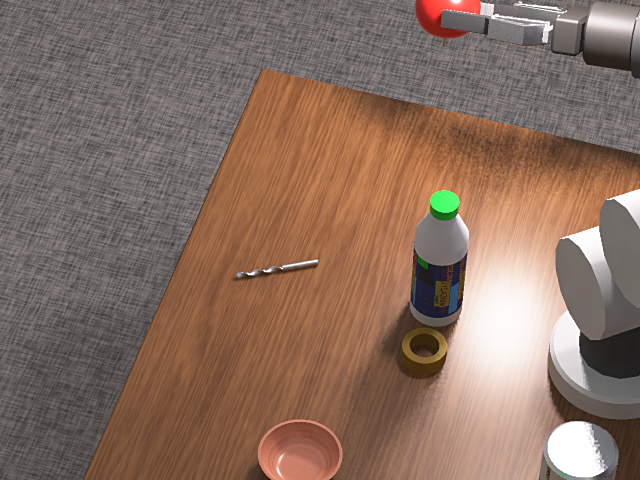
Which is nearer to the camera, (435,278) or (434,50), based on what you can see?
(435,278)

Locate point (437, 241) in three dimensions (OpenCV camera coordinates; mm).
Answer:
(122, 2, 2537)

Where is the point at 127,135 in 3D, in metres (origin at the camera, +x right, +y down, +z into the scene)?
(-0.286, -0.155, 3.636)

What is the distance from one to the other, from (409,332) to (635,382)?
245mm

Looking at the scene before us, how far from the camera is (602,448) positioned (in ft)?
7.880

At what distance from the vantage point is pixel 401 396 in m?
2.575

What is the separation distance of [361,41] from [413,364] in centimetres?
126.2

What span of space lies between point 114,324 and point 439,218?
986 millimetres

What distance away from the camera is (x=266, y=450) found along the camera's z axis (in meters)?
2.507

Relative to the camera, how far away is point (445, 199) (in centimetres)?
252.3

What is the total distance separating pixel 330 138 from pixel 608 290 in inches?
19.91

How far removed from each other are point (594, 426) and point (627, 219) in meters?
0.237

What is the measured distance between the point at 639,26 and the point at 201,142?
1.119m

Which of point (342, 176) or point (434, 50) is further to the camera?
point (434, 50)

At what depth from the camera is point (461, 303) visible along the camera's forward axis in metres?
2.633

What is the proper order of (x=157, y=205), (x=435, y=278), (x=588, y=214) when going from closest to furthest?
(x=435, y=278) → (x=588, y=214) → (x=157, y=205)

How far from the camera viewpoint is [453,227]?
2533 millimetres

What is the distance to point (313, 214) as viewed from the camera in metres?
2.735

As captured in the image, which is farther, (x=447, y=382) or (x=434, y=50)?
(x=434, y=50)

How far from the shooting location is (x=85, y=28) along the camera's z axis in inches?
148.75

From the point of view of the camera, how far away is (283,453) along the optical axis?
2520 mm

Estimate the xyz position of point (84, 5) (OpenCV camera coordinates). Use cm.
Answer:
(-36.7, -36.5, 381.0)

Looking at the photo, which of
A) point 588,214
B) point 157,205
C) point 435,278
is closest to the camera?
point 435,278
